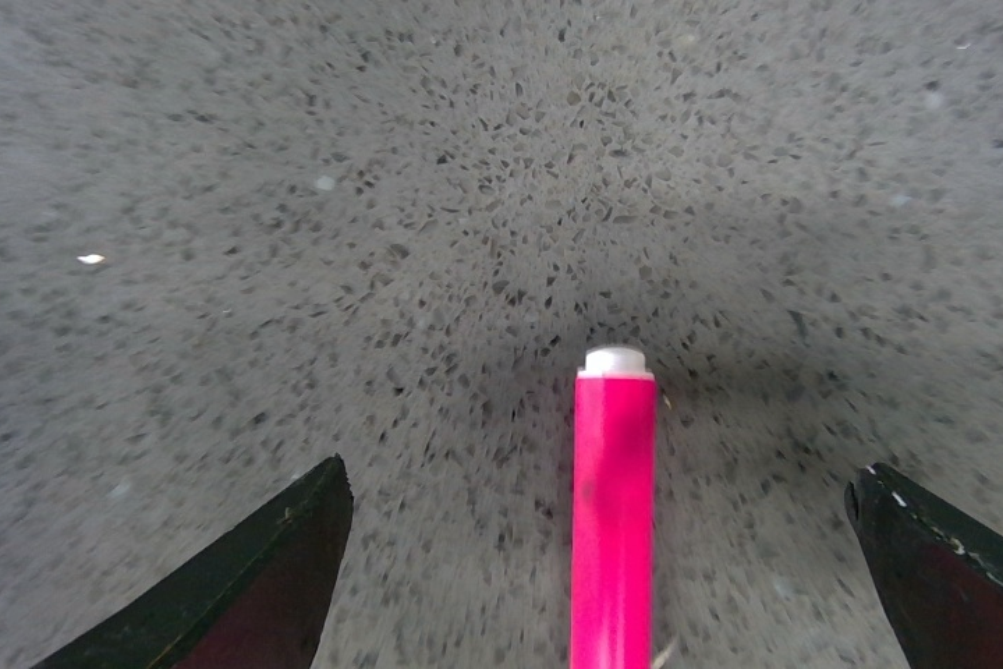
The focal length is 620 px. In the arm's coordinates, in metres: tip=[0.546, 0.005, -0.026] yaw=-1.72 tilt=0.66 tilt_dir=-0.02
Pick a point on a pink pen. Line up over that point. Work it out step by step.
Pink pen: at (613, 383)
Spot straight below the gripper: (593, 484)
Gap right in the image ≈ 0.003 m
Gap up in the image ≈ 0.018 m
Image right, in the arm's axes = (cos(yaw), sin(yaw)) = (cos(-1.72), sin(-1.72)) = (-0.149, -0.989)
Image up, in the arm's axes = (-sin(yaw), cos(yaw)) = (0.989, -0.149)
Move = gap right × image right + gap up × image up = 0.003 × (-0.149, -0.989) + 0.018 × (0.989, -0.149) = (0.017, -0.006) m
Target = tip + move = (0.546, 0.005) + (0.017, -0.006) = (0.563, -0.001) m
Length of the move = √(0.017² + (-0.006)²) = 0.018 m
Lined up to begin with (within 0.02 m)? 0.018 < 0.02, so yes
